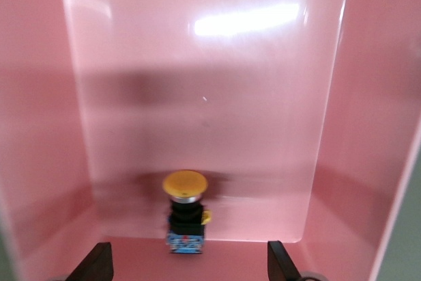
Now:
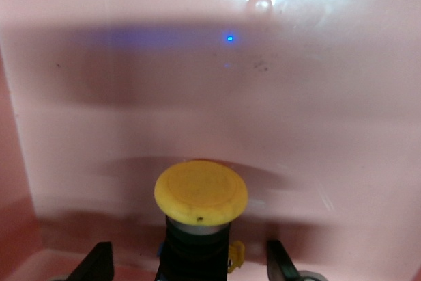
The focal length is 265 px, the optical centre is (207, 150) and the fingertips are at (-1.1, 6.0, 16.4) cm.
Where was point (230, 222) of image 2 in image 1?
[200, 195]
